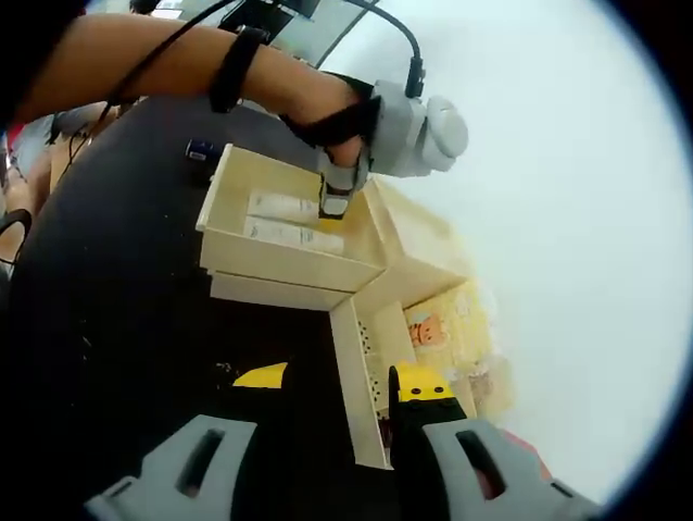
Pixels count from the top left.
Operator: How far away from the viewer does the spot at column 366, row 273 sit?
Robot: 0.243 m
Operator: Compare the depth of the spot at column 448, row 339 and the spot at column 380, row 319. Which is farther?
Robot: the spot at column 380, row 319
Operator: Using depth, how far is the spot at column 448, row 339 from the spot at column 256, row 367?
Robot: 0.237 m
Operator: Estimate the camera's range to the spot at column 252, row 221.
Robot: 0.236 m
